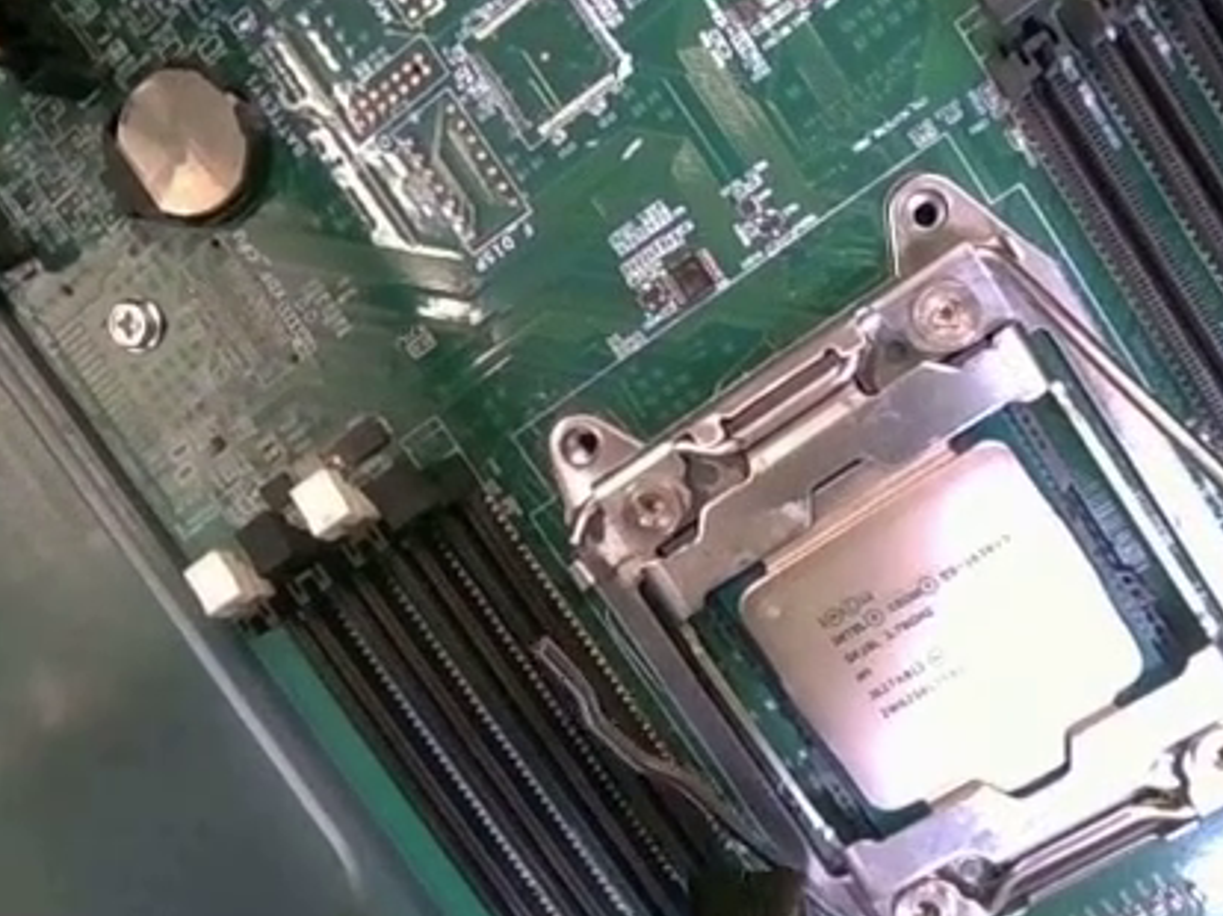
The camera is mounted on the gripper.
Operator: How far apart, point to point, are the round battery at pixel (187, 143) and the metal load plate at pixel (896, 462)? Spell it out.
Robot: one hundred seven millimetres
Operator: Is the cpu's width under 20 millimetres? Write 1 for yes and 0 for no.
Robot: 0
